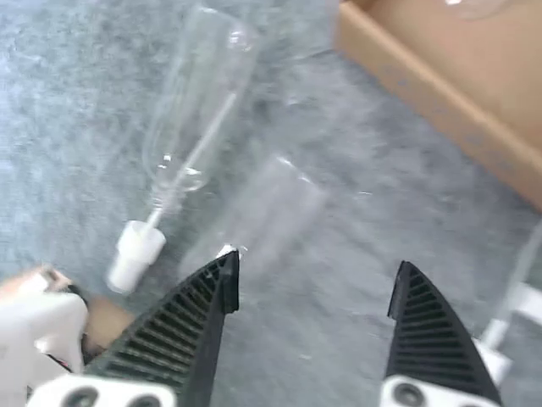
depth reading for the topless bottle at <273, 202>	24 cm
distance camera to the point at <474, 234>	23 cm
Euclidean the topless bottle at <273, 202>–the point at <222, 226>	4 cm
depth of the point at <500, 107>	23 cm
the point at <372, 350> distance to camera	23 cm
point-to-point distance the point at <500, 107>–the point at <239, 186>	16 cm
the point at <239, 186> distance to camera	24 cm
